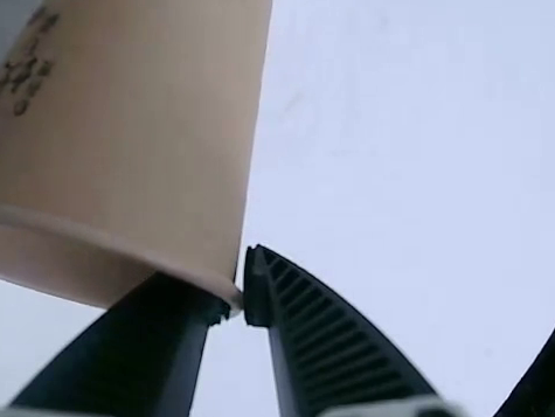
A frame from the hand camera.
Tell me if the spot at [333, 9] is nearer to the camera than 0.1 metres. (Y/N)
N.
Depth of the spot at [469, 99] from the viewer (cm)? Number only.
27.5
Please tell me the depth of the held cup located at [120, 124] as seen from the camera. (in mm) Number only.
99
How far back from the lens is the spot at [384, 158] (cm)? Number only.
25.8
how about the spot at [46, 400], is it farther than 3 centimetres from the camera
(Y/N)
Y.
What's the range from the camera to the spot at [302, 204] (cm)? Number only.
24.0
